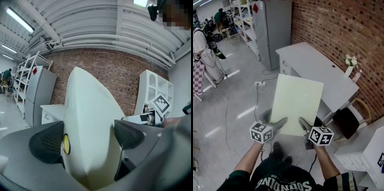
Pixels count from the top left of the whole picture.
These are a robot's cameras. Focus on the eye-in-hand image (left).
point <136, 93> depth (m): 1.134
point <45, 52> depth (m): 1.505
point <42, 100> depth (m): 1.026
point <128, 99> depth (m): 1.150
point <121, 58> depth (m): 1.235
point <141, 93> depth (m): 0.943
